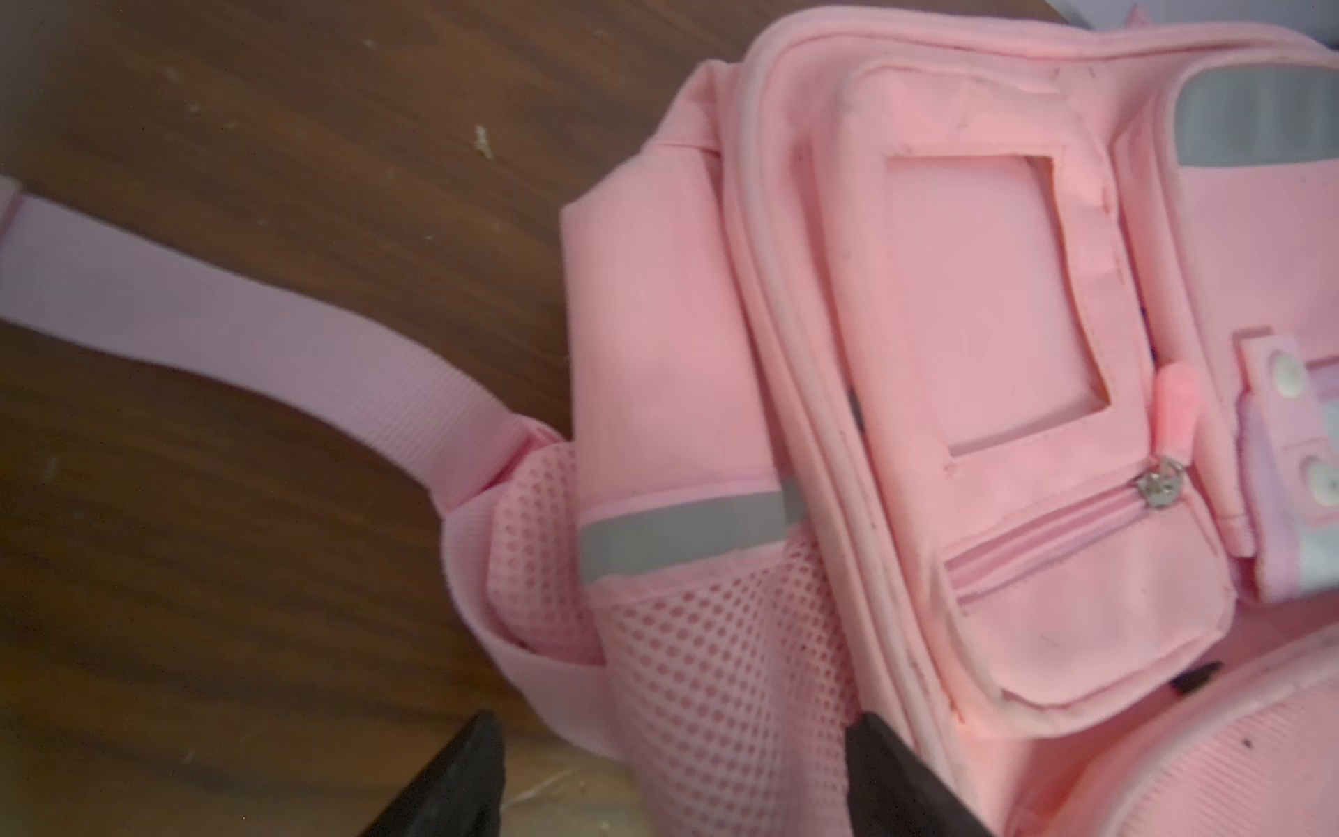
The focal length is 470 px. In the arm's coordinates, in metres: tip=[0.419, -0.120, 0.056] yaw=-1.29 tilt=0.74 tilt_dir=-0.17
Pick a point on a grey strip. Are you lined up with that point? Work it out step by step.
Grey strip: pixel (657, 538)
Going straight down, the gripper lands at: (614, 643)
Offset right in the image: about -0.005 m (measured in the arm's xy plane; from this camera angle, the point appears right of the landing spot)
Offset up in the image: about 0.029 m
Image right, in the arm's axes = (cos(yaw), sin(yaw)) = (cos(-1.29), sin(-1.29)) = (0.277, -0.961)
Image up, in the arm's axes = (-sin(yaw), cos(yaw)) = (0.961, 0.277)
Move = offset right * image right + offset up * image up = -0.005 * (0.277, -0.961) + 0.029 * (0.961, 0.277) = (0.026, 0.013) m
Target = tip + move = (0.419, -0.120) + (0.026, 0.013) = (0.445, -0.107) m
Length of the move = sqrt(0.026^2 + 0.013^2) = 0.029 m
Lined up (within 0.02 m)? 0.029 >= 0.02, so no
